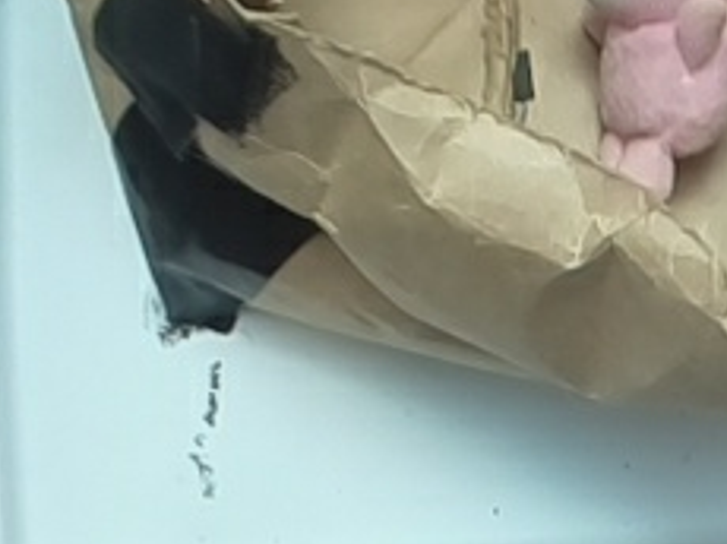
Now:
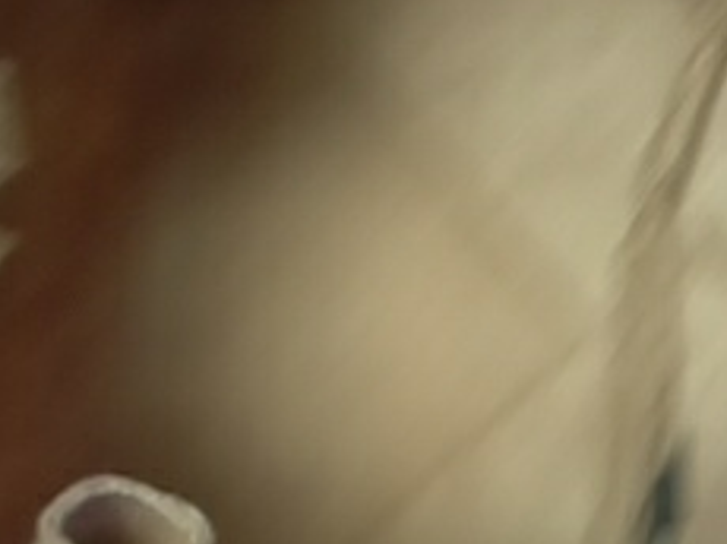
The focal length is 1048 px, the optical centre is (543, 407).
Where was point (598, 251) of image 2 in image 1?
out of view
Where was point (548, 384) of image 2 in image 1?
[445, 27]
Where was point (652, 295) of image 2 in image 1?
out of view
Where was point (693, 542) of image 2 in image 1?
[535, 99]
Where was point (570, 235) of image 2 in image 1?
out of view
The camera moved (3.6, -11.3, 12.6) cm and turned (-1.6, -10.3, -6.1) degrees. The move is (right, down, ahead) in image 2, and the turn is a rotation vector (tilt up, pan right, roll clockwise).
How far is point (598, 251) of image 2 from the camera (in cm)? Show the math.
In image 1: out of view, so can't triangulate
Depth: about 16.7 cm
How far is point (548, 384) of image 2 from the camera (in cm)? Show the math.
In image 1: (445, 27)
Lens distortion: small
With the camera's turn undone = (445, 27) rotated by (1.6, 10.3, 6.1) degrees = (677, -6)
Disparity in y = -6 - 384 = -390 px
Pixels from centre = -6 - 407 = -413 px
Depth = (focal length * move down - pixels from centre * move ahead) / disparity = (1048 * (-11.3) - (-413) * 12.6) / (-390) = (-11842.4 - (-5203.8)) / (-390) = -6638.6 / (-390) = 17.0 cm
